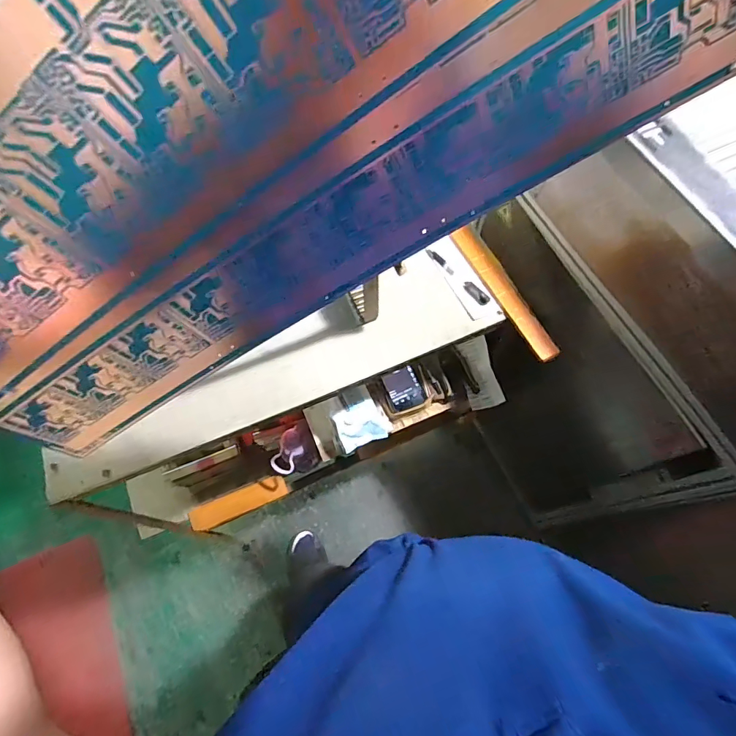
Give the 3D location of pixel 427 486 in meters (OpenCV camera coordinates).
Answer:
(0.194, 0.400, 1.421)

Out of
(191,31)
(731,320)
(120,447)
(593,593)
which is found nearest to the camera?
(191,31)

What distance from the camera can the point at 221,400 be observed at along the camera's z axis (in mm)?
663

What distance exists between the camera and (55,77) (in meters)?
0.16

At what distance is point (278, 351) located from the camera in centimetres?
71.8

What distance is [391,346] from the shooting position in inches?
28.70

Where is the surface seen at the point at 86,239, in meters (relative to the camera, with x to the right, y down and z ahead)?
(-0.140, -0.063, 0.211)

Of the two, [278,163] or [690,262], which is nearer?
[278,163]

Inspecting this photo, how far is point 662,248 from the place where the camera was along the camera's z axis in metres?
0.53

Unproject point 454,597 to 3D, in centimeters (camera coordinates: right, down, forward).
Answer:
(6.4, 17.0, 31.1)

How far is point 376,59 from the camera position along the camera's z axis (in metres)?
0.18

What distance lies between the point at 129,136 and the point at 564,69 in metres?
0.19

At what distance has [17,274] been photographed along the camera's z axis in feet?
0.70

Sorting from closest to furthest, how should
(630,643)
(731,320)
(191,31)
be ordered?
(191,31) → (630,643) → (731,320)

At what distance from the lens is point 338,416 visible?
812 millimetres

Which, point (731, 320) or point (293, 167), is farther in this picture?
point (731, 320)

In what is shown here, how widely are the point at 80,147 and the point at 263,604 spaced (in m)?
1.41

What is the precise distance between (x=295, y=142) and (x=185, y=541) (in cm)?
139.0

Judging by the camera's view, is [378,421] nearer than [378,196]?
No

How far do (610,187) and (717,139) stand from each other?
0.606ft

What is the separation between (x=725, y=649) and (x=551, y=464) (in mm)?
1022

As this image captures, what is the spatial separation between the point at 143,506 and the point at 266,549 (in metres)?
0.42

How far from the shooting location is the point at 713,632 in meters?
0.23
